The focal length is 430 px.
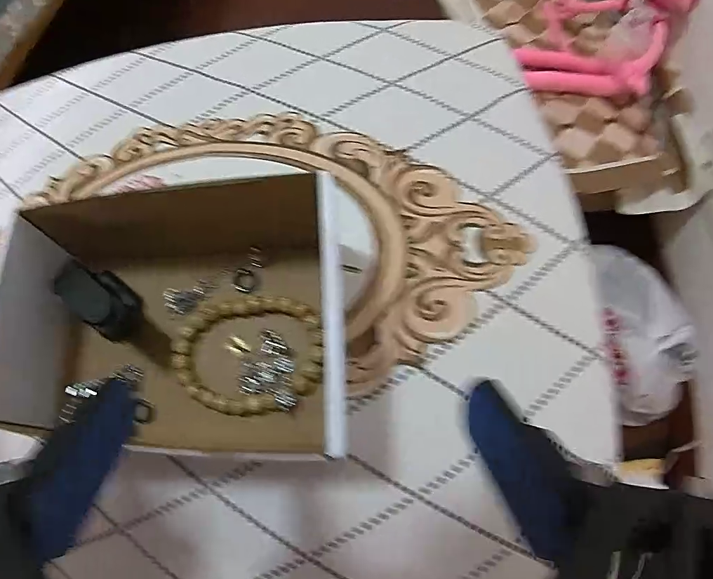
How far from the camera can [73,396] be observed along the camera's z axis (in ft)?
0.698

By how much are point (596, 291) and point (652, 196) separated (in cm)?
45.5

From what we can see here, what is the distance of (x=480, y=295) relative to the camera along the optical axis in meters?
0.238

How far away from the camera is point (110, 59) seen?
0.322 metres

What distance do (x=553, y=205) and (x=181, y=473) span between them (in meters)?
0.272

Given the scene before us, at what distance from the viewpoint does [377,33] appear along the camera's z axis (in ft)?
1.038

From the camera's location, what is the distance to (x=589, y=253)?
0.247 metres

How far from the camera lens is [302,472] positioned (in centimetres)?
20.5

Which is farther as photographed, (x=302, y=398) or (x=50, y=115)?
(x=50, y=115)

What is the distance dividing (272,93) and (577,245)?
0.237 metres

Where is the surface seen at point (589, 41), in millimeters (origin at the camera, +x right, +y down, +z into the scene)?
(444, -435, 610)

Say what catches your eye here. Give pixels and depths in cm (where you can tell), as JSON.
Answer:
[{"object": "open box", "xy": [161, 214], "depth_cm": 20.1}, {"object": "bead bracelet", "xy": [249, 358]}]

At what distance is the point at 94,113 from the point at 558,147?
1.902 feet

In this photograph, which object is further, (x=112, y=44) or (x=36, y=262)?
(x=112, y=44)

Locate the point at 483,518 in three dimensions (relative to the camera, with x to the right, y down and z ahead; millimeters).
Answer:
(69, 118, 195)

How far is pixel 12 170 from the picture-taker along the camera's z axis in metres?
0.278

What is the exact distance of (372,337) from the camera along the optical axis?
0.755ft

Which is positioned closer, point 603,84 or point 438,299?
point 438,299
